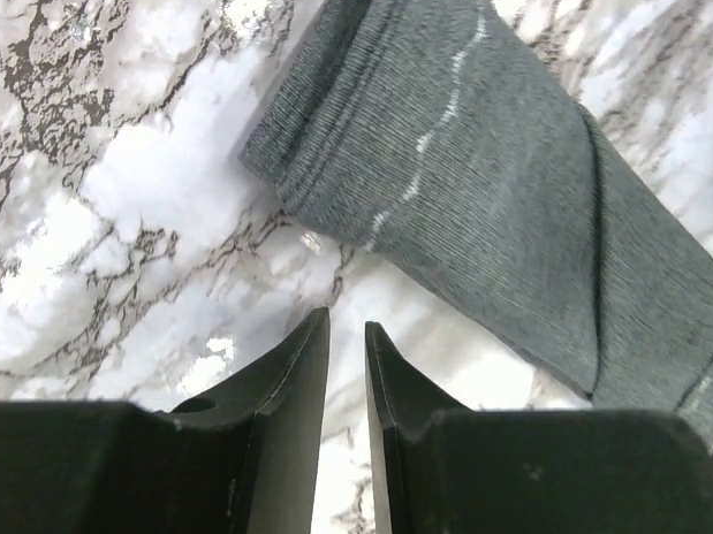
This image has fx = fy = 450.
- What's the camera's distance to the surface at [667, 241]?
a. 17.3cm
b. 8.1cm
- a
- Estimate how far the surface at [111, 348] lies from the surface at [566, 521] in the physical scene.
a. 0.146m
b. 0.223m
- a
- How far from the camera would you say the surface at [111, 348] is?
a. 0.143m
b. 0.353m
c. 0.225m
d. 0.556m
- a
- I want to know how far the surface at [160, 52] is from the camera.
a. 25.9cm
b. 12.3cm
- b
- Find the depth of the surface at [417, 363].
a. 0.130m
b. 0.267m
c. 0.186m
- c
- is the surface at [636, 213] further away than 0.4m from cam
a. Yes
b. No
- b
